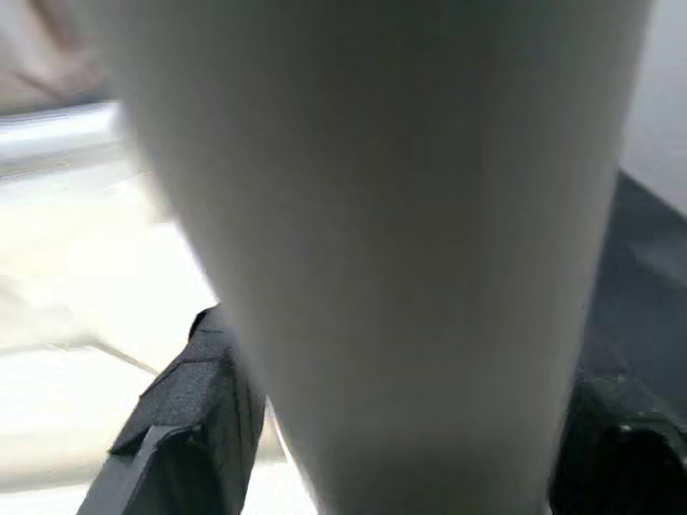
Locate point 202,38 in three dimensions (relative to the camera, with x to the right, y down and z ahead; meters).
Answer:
(-0.015, -0.024, 0.047)

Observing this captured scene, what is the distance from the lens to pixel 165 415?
0.061m

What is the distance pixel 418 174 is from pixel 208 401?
4.4 cm

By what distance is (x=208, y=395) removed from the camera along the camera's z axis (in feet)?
0.207

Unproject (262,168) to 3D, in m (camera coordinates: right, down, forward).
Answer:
(-0.009, -0.010, 0.049)

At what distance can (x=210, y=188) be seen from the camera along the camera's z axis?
5.4cm

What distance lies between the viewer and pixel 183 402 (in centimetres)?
6.3

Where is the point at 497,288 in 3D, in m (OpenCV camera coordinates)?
(0.019, 0.004, 0.054)

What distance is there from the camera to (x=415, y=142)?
0.145ft

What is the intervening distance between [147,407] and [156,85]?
4.4 centimetres

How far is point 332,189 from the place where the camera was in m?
0.047

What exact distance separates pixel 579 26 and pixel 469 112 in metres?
0.033

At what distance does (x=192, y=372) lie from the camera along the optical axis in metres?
0.067

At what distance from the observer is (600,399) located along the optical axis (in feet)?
0.198

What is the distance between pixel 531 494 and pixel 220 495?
47mm

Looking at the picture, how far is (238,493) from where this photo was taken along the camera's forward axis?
69mm

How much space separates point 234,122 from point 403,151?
0.019 meters
